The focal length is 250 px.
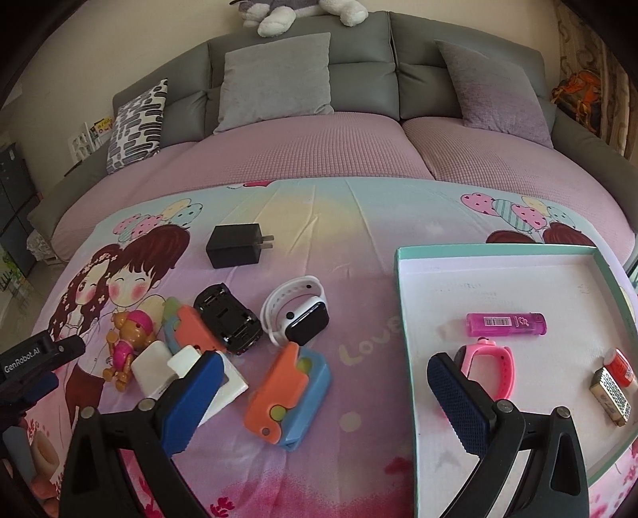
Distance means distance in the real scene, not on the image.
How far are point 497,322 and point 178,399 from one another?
20.5cm

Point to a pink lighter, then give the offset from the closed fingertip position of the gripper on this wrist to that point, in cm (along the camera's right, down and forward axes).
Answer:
[505,324], offset (14.1, -0.3, 2.2)

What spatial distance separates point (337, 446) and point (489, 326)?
0.14 metres

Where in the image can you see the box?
(407, 316)

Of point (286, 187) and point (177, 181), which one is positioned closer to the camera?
point (286, 187)

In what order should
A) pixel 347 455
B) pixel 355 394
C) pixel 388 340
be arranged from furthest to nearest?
pixel 388 340
pixel 355 394
pixel 347 455

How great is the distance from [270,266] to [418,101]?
0.85 metres

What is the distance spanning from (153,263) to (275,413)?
0.25m

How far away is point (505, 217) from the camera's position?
248mm

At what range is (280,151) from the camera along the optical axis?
0.45 meters

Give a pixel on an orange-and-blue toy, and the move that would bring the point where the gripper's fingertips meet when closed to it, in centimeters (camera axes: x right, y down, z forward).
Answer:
(288,392), offset (-2.3, 3.4, 1.5)

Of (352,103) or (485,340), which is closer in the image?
(485,340)

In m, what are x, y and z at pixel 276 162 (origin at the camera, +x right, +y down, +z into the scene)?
(-0.090, -0.228, 0.424)

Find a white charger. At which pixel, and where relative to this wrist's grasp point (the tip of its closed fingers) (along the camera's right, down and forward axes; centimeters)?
(153, 369), offset (-13.6, 3.3, 2.2)

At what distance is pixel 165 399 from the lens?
6.7 centimetres

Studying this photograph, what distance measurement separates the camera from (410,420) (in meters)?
0.14

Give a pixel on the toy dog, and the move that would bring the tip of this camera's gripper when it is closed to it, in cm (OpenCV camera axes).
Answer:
[129, 339], offset (-17.6, 1.5, 3.7)

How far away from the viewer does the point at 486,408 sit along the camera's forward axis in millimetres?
61

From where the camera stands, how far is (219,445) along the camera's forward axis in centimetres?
13.5

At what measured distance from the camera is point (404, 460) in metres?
0.12

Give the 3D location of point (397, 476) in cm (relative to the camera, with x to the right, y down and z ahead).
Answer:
(4.7, 12.3, 11.3)

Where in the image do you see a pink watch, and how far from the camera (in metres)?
[493,369], 0.143 metres

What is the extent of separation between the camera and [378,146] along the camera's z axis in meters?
0.44
